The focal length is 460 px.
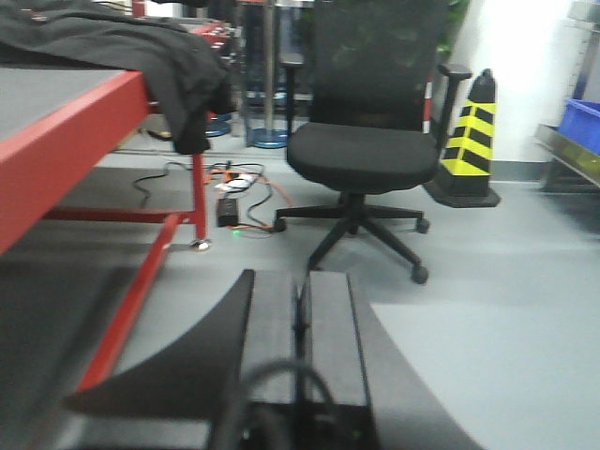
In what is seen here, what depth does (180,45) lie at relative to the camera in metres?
0.961

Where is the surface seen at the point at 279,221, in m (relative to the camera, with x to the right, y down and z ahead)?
(-0.035, 0.076, 1.969)

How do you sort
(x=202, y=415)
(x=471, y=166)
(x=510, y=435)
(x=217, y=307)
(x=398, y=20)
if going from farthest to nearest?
(x=471, y=166) > (x=398, y=20) > (x=510, y=435) > (x=217, y=307) > (x=202, y=415)

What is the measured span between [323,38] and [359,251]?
86.0 cm

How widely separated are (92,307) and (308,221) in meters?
0.963

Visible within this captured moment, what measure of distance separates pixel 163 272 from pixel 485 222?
1.427m

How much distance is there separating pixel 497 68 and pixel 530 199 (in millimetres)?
676

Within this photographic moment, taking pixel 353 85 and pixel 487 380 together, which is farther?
pixel 353 85

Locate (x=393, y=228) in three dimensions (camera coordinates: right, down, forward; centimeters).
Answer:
(46.3, 10.7, 203.2)

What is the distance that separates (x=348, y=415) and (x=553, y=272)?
6.529ft

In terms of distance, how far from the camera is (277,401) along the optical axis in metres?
0.067

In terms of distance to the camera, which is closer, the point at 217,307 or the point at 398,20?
the point at 217,307

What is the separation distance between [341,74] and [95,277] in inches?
47.42

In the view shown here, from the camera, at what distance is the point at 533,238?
6.571 ft

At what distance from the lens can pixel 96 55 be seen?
0.886 meters

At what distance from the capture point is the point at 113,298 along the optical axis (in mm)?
1521

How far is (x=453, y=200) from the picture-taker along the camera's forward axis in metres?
2.256

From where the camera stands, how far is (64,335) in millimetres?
1341

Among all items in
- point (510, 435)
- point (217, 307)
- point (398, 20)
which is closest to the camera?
point (217, 307)

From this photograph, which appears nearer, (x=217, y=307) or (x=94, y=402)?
(x=94, y=402)

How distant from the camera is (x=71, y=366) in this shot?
1237 mm

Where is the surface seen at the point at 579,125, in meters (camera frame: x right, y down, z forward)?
(1.301, -0.352, 2.072)

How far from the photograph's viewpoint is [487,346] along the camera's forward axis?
139.4cm
